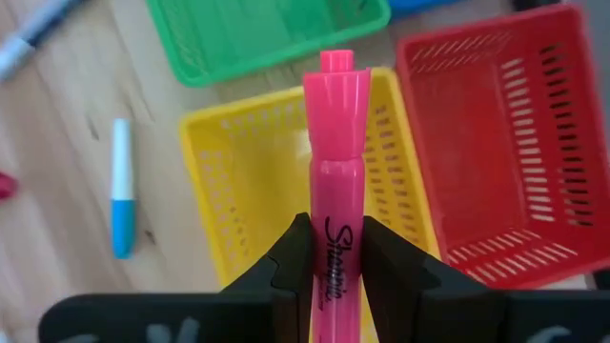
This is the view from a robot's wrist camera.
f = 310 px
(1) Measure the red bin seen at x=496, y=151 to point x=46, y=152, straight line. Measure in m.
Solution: They're about 0.306 m apart.
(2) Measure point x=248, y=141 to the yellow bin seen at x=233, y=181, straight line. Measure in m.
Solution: They're about 0.028 m apart.
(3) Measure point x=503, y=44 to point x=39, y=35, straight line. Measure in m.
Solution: They're about 0.285 m apart.
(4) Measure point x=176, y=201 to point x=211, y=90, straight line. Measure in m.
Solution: They're about 0.076 m apart.
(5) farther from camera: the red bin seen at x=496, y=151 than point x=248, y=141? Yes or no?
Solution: Yes.
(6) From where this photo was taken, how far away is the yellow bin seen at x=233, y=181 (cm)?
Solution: I'd estimate 20.0 cm.
